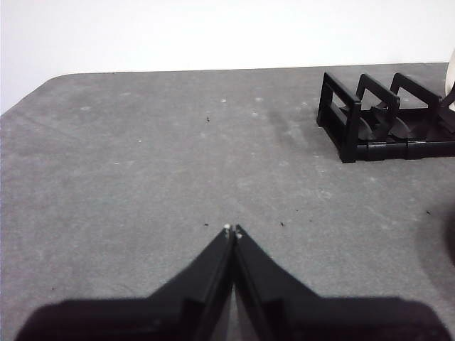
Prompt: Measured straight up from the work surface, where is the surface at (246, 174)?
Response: 0.0 inches

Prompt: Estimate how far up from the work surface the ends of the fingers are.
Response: 4.6 inches

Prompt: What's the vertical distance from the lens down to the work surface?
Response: 8.4 inches

